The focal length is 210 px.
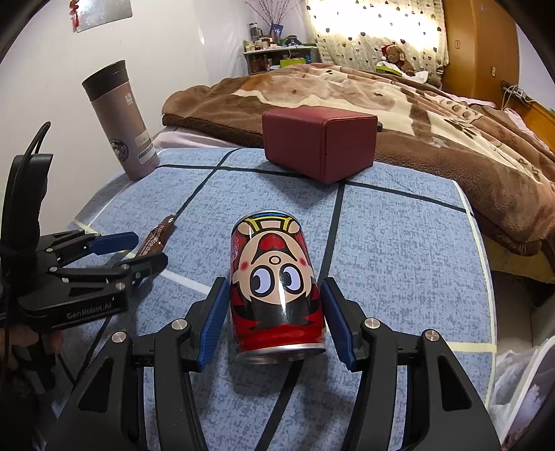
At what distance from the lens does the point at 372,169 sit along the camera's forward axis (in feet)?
0.759

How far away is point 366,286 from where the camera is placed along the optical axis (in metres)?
0.141

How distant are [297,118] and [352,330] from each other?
7.38 inches

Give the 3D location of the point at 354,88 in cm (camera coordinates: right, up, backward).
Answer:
(31.4, 54.5, -64.2)

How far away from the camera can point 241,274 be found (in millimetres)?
108

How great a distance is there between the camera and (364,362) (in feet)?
0.202

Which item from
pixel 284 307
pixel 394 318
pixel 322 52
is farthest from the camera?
pixel 322 52

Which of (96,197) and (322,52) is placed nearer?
(96,197)

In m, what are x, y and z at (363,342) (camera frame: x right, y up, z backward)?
(0.034, -0.042, -0.068)

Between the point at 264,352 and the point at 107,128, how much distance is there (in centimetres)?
35.2

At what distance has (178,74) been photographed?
1069 millimetres

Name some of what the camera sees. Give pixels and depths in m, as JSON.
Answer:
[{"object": "milk can", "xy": [276, 291], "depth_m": 0.098}]

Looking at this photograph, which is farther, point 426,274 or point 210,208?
point 210,208

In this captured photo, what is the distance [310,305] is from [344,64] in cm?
248.0

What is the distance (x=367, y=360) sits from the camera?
0.061 m

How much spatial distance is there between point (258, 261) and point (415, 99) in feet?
3.379

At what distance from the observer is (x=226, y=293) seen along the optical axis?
11.0cm

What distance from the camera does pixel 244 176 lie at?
249 mm
